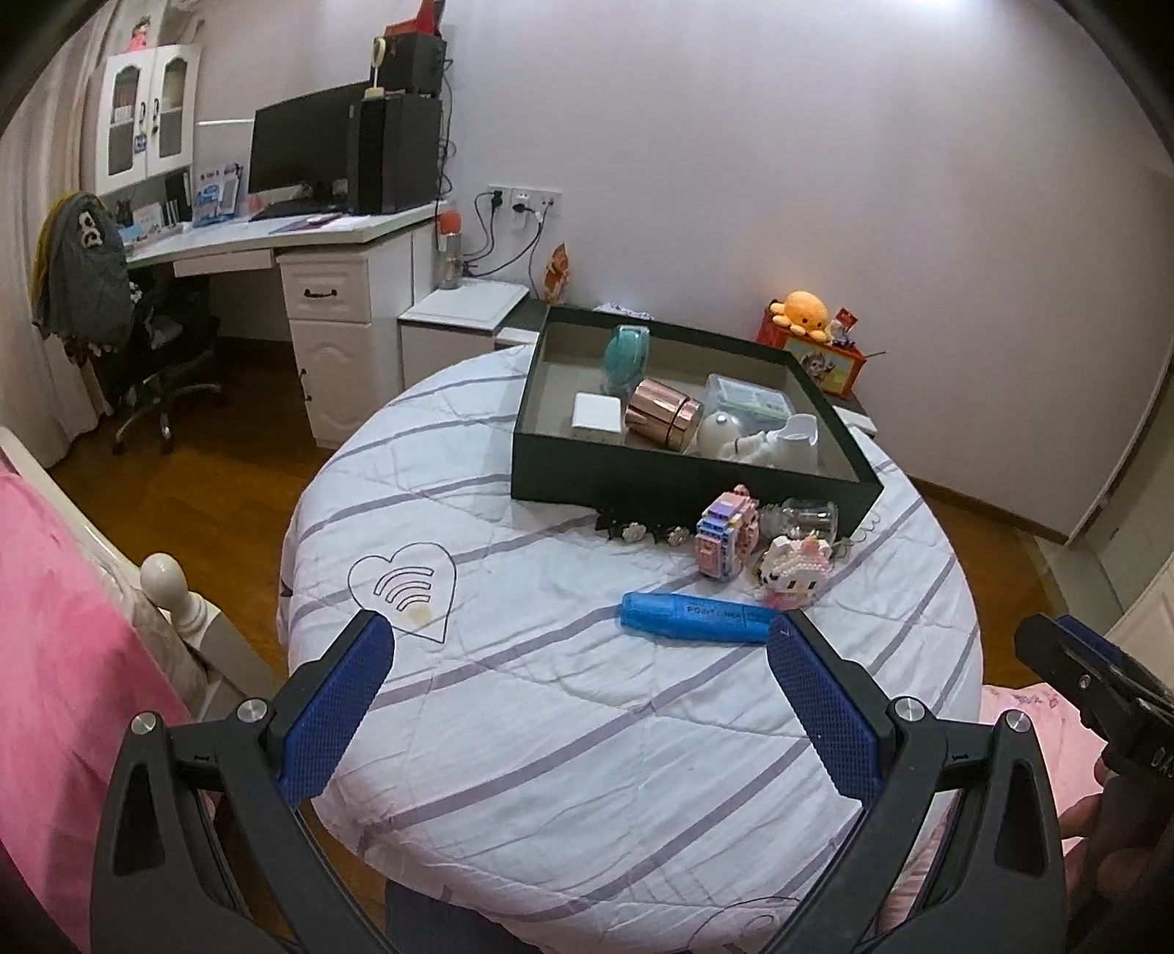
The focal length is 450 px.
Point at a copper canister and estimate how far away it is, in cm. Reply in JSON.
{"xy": [663, 420], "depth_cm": 33.9}
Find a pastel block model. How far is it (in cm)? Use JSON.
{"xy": [722, 540], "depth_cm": 25.8}
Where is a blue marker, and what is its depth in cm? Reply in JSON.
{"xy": [700, 621], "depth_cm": 23.9}
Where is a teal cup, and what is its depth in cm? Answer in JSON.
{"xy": [626, 357], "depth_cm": 38.7}
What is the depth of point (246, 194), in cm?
121.2
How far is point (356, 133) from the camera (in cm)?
85.1
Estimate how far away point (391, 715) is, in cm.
18.4
